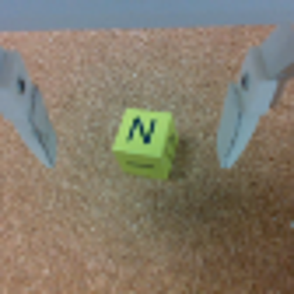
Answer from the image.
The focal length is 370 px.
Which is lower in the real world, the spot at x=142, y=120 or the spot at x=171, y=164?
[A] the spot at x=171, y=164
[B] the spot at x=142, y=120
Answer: A
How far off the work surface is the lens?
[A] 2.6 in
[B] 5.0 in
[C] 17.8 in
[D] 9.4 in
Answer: D
